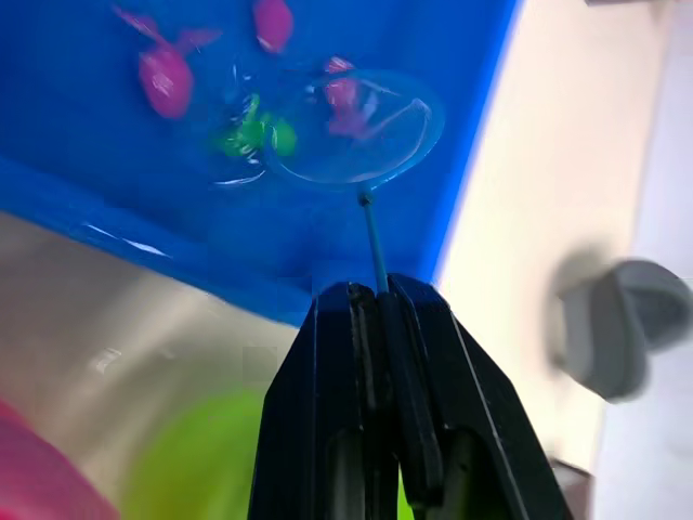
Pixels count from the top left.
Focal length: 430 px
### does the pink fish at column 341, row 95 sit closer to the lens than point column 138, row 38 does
no

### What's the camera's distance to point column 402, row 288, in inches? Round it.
3 in

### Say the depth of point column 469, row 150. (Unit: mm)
187 mm

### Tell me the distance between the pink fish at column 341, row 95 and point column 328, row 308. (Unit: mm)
134 mm

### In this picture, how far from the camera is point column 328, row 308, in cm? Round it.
7 cm

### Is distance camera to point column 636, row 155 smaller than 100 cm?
yes

